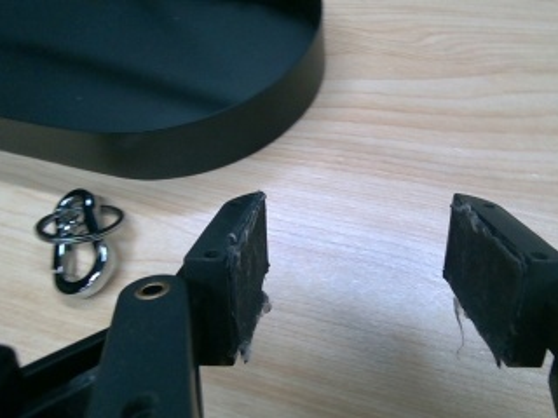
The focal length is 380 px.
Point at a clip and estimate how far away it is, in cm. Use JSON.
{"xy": [74, 216], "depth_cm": 15.1}
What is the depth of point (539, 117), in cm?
17.9
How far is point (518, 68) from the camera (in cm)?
19.7
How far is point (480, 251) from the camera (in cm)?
8.5
